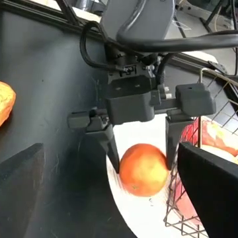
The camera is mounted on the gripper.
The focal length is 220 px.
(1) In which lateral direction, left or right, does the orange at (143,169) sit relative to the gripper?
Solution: right
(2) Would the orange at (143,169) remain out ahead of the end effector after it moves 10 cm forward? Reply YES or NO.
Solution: YES
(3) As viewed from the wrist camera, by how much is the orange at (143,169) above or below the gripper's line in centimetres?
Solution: down: 10.5 cm
